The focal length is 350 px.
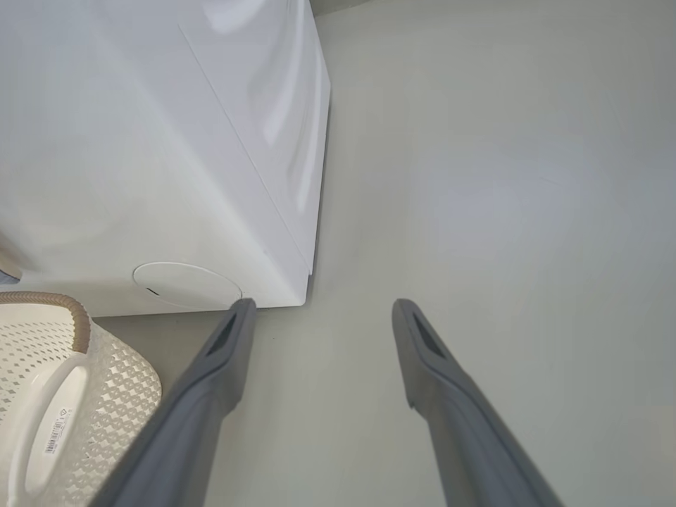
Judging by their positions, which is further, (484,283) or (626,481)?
(484,283)

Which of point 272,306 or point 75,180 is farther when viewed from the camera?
point 272,306

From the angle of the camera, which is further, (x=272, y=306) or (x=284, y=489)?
(x=272, y=306)

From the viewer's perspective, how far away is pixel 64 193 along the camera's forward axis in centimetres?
22.1

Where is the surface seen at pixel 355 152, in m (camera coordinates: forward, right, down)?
(0.507, 0.026, -0.148)

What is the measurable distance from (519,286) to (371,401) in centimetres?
18.0

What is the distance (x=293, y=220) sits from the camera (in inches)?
13.74

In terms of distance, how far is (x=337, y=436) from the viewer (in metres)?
0.313

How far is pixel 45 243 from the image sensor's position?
275 millimetres

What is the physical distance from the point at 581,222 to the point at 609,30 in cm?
36.3

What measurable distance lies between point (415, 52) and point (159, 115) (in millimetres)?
563

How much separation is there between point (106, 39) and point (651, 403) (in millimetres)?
425

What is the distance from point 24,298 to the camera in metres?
0.306

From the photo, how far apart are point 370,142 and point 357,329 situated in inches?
11.18

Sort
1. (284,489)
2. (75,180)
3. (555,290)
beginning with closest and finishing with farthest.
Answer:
(75,180) < (284,489) < (555,290)

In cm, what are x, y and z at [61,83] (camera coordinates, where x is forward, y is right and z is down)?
(15.3, -13.3, -8.2)

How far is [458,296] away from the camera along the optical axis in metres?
0.356

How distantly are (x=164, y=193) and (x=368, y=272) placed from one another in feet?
0.779

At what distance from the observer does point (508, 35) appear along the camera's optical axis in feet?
1.845

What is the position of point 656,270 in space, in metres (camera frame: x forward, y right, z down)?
(0.325, 0.291, 0.015)

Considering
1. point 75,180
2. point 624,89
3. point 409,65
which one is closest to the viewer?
point 75,180

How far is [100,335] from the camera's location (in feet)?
0.960

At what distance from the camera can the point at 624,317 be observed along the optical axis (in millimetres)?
312
